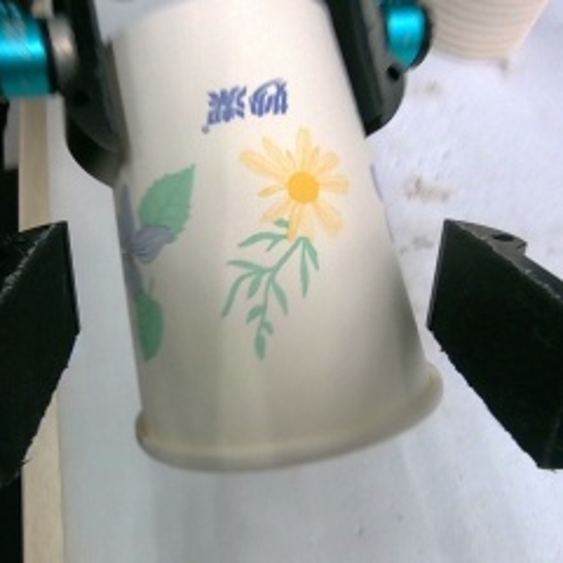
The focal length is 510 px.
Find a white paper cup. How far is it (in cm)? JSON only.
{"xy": [287, 376], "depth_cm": 9.7}
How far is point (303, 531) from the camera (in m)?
0.17
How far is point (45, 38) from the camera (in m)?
0.11
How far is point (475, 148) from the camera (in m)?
0.26
